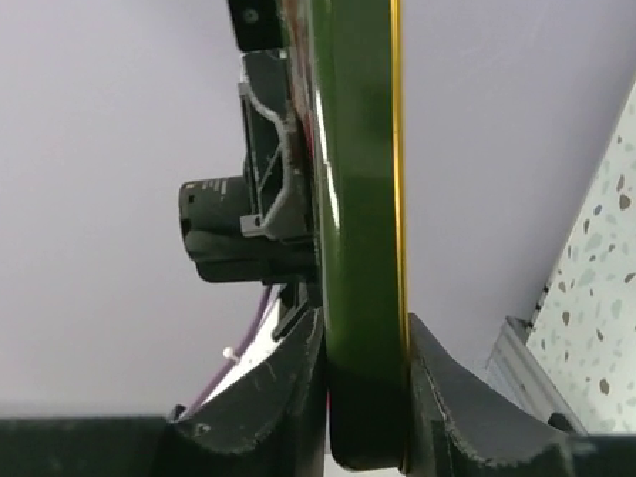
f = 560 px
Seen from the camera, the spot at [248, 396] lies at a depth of 0.09 meters.
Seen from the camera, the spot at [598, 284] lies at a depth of 0.63 meters.
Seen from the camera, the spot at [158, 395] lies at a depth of 0.84 meters.
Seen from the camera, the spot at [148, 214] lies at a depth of 0.72 meters.
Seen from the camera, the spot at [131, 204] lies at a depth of 0.72 meters.
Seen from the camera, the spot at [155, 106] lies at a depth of 0.67 meters.
